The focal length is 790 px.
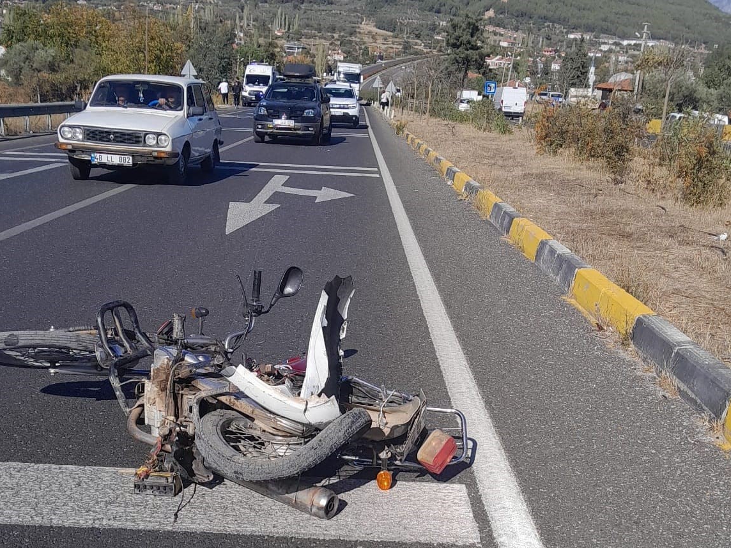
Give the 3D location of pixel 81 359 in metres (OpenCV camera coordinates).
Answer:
(-1.44, 0.43, 4.04)

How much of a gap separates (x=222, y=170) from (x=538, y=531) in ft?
41.4

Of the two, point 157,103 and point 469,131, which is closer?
point 157,103

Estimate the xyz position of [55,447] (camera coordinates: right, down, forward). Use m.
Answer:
(-1.44, 0.81, 3.69)

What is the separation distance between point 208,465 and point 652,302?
166 inches

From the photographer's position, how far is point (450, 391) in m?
4.55

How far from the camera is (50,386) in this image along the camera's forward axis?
4.38 m

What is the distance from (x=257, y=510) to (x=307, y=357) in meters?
0.66

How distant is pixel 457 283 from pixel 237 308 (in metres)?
2.19

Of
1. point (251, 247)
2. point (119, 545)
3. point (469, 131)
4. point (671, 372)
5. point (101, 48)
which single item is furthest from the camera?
point (101, 48)

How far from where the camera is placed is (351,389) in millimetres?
3559

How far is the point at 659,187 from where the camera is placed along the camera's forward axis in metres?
13.5

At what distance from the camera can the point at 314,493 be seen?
3152 millimetres

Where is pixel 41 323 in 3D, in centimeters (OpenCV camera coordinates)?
(-217, 33, 533)

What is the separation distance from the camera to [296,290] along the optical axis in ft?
11.9

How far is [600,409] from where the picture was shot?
4.46m

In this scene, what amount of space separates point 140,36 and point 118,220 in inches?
1265

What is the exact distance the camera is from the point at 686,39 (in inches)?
902

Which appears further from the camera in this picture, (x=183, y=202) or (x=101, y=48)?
(x=101, y=48)

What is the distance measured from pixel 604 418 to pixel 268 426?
201 cm

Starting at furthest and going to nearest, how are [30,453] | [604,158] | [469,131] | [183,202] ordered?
[469,131] > [604,158] > [183,202] > [30,453]

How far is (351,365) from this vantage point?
4.83 meters

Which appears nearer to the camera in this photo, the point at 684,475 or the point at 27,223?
the point at 684,475
